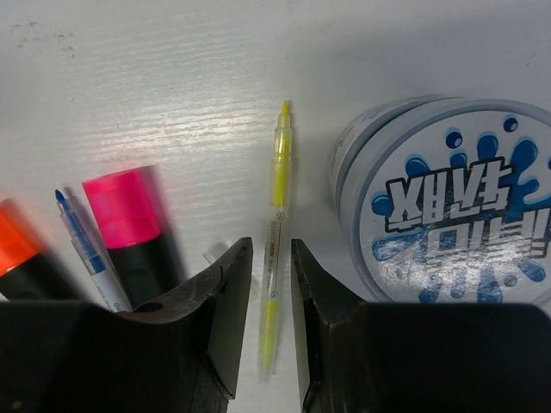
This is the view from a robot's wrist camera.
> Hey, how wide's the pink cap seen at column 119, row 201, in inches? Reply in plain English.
Roughly 1.0 in.
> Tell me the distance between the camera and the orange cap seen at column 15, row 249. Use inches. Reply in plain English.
That's 6.4 in.
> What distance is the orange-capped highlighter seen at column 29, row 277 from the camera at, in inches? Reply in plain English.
That's 6.4 in.
